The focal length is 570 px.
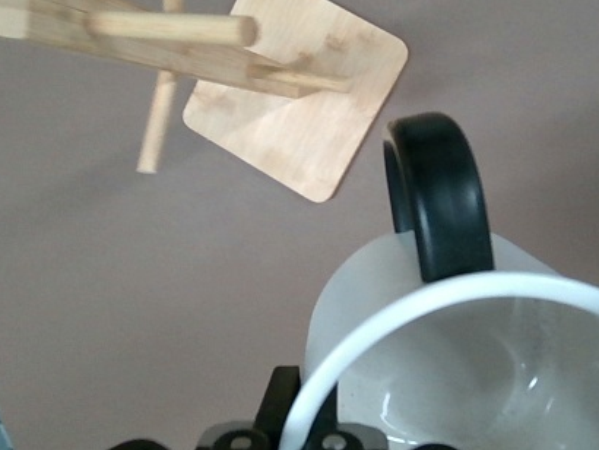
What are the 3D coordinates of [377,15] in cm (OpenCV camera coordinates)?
(6.8, -18.3, 48.3)

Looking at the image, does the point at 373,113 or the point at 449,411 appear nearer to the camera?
the point at 449,411

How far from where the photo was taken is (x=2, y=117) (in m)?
0.606

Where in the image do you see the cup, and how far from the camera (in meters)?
[522,418], 0.182 meters

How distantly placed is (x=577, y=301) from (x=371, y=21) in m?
0.419

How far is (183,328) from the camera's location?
58.1 cm

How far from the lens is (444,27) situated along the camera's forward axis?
1.536ft

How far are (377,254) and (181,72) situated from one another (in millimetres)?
180

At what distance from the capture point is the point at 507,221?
477mm

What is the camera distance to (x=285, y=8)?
49.3 cm

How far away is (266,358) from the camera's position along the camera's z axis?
559mm

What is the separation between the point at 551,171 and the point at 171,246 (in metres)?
0.361

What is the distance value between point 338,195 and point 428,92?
12.1cm

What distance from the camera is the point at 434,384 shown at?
19.3 cm

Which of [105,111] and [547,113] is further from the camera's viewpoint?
[105,111]

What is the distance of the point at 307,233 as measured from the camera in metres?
0.529

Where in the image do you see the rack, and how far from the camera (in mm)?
(129, 31), 206 mm

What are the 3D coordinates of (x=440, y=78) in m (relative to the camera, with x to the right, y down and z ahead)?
(0.121, -0.126, 0.475)

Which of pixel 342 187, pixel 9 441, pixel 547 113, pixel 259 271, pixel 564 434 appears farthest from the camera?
pixel 9 441
